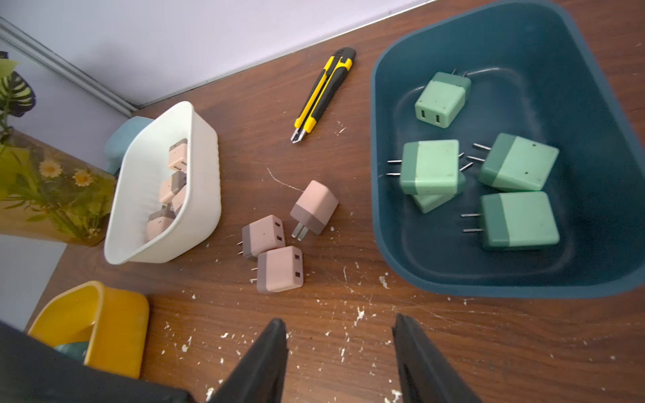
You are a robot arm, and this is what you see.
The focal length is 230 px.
**Question:** farther from camera: the spot at pixel (144,271) or the spot at pixel (203,281)? Reply in plain English.
**Answer:** As for the spot at pixel (144,271) and the spot at pixel (203,281), the farther away is the spot at pixel (144,271).

**Question:** Looking at this photo, what's the depth of the spot at pixel (209,310)? Reply in plain English.
**Answer:** The estimated depth of the spot at pixel (209,310) from the camera is 11.8 inches.

**Question:** Distance between the spot at pixel (506,137) and the spot at pixel (203,281) please
Reply in plain English.
**Answer:** The real-world distance between the spot at pixel (506,137) and the spot at pixel (203,281) is approximately 15.6 inches.

**Question:** The spot at pixel (218,181) is how far from the camera? Reply in plain English.
**Answer:** The spot at pixel (218,181) lies at roughly 15.2 inches from the camera.

**Question:** Tell me the distance from the viewpoint to the spot at pixel (506,137). Reply in plain English.
**Answer:** The spot at pixel (506,137) sits 8.1 inches from the camera.

**Question:** Quick one: depth of the spot at pixel (480,131)? Reply in plain English.
**Answer:** The z-distance from the camera to the spot at pixel (480,131) is 9.7 inches.

**Question:** The spot at pixel (274,326) closer than 5 inches to the lens?
**Answer:** yes

